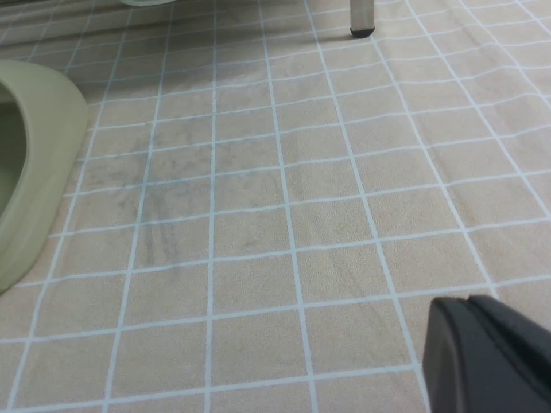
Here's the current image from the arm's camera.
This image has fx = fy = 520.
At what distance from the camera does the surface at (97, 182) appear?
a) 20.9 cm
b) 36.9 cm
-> b
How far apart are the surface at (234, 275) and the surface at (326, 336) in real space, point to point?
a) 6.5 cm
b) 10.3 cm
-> a
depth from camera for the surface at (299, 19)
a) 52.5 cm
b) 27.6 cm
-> a
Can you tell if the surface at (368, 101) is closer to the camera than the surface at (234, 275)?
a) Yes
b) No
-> b
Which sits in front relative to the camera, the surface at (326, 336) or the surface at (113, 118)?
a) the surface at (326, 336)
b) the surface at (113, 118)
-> a
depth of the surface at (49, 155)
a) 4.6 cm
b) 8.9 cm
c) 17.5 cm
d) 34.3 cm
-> d
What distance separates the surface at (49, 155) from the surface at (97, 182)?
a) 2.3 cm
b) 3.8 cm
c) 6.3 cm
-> b
